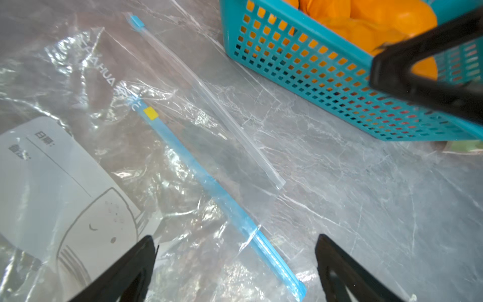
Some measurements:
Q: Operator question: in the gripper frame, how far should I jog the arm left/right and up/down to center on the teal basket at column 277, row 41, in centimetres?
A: 4.0 centimetres right and 10.0 centimetres up
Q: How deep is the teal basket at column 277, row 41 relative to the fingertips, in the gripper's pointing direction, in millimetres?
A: 127 millimetres
